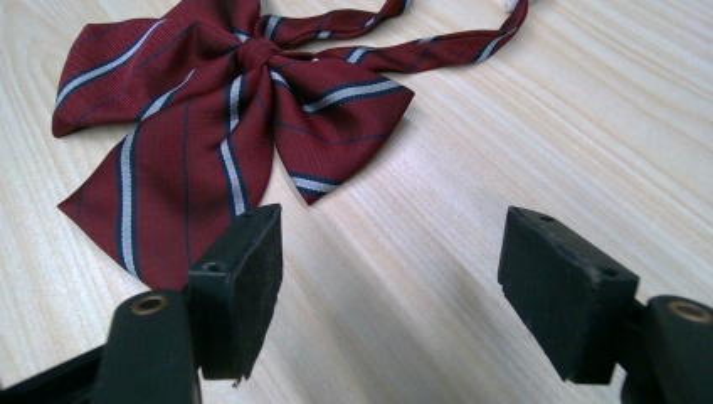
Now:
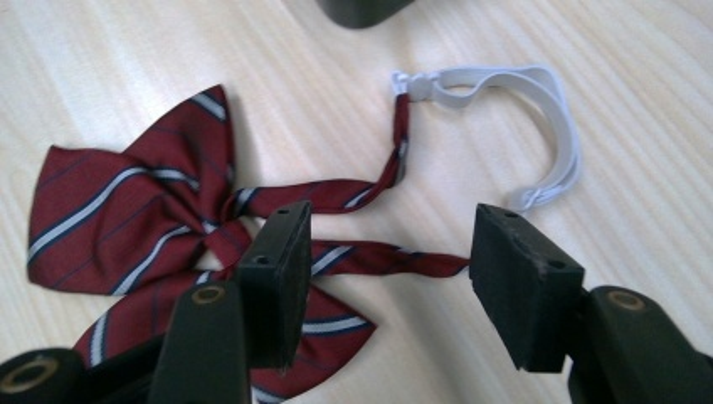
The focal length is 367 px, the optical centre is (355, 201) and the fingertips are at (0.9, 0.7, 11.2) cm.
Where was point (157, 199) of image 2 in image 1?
[193, 27]
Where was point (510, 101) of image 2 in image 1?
out of view
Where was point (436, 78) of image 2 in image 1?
out of view
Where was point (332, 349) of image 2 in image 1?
[373, 112]
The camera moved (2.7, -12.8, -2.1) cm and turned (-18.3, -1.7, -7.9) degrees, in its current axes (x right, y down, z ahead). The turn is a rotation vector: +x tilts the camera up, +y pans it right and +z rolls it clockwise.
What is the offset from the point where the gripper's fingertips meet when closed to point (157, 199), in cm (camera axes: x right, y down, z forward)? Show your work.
Same point in image 1: (193, 27)
Lens distortion: small
Without the rotation = (193, 27) rotated by (18.3, 1.7, 7.9) degrees = (207, -173)
Shift in y = -173 - 199 = -372 px
Pixels from centre = -173 - 201 = -374 px
Depth = (focal length × move down - pixels from centre × move ahead) / shift = (367 × (-12.8) - (-374) × (-2.1)) / (-372) = (-4697.6 - 785.4) / (-372) = -5483 / (-372) = 14.7 cm
Right of the camera = (x - centre x) × depth / focal length = (157 - 355) × 14.7 / 367 = -7.9 cm
Down from the camera = (y - centre y) × depth / focal length = (199 - 201) × 14.7 / 367 = -0.1 cm
From the fingertips = (right, down, depth) - fingertips = (-7.9, -0.1, 14.7) - (0.9, 0.7, 11.2) = (-8.8, -0.8, 3.5) cm
Would closing now pinch that exact spot? no
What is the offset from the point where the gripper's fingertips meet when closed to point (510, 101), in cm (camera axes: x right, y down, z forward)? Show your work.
Same point in image 1: out of view, so can't triangulate
Estimated depth ≈ 15.6 cm
Right of the camera = (x - centre x) × depth / focal length = (510 - 355) × 15.6 / 367 = 6.6 cm
Down from the camera = (y - centre y) × depth / focal length = (101 - 201) × 15.6 / 367 = -4.3 cm
From the fingertips = (right, down, depth) - fingertips = (6.6, -4.3, 15.6) - (0.9, 0.7, 11.2) = (5.7, -5.0, 4.4) cm
Would closing now pinch that exact spot? no
